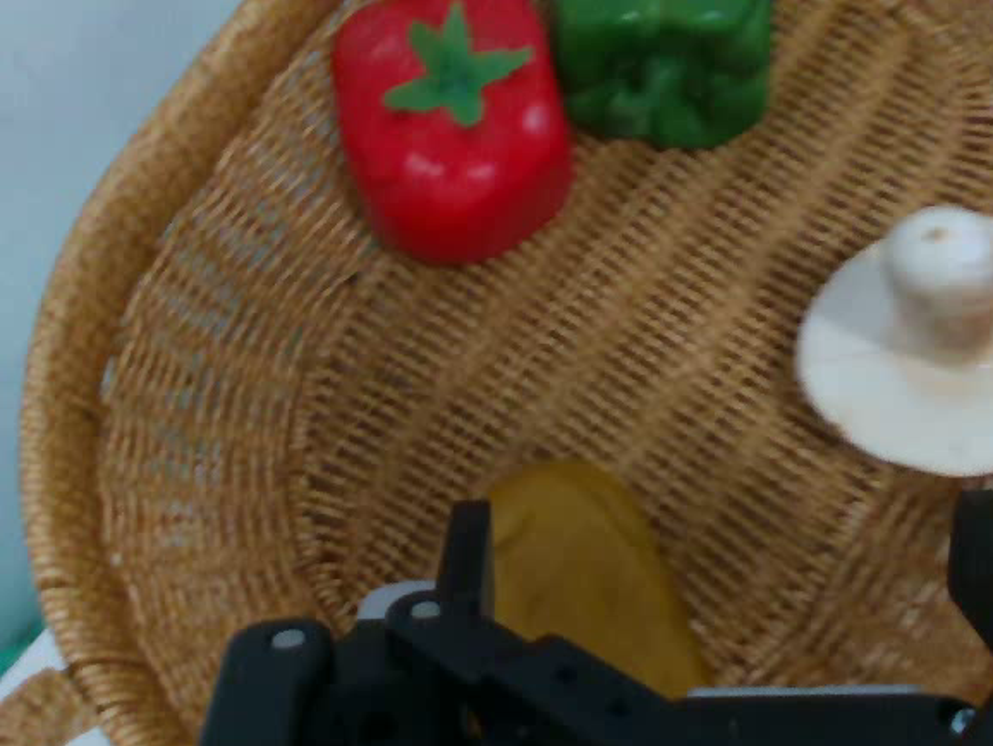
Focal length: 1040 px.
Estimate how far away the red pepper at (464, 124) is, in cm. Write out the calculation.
Actual span ≈ 6.2 cm
Edges: (340, 142), (563, 110)
Span in pixels = √((563 - 340)² + (142 - 110)²) = 225 px
Depth = focal length · actual span / span in pixels = 1040 · 6.2 / 225 = 28.7 cm
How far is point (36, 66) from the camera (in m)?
0.395
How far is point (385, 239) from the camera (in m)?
0.311
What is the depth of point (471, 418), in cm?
32.2
